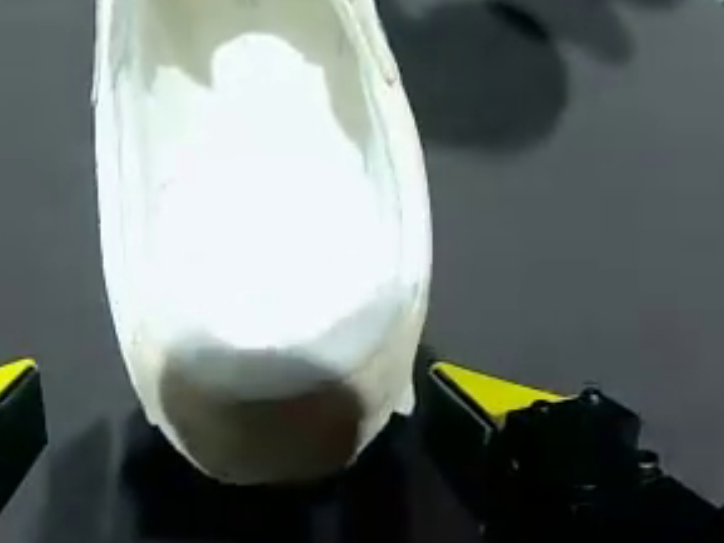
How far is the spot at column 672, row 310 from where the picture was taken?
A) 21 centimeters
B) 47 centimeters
A) 21 centimeters
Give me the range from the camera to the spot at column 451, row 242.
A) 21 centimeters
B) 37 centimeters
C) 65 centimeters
A) 21 centimeters
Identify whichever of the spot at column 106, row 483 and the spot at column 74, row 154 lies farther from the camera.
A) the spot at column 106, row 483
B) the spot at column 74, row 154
B) the spot at column 74, row 154
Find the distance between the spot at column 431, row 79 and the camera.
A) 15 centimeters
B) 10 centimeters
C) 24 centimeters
C) 24 centimeters
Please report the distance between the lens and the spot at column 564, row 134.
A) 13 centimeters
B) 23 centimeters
B) 23 centimeters
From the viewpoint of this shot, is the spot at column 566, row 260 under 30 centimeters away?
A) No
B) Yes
B) Yes
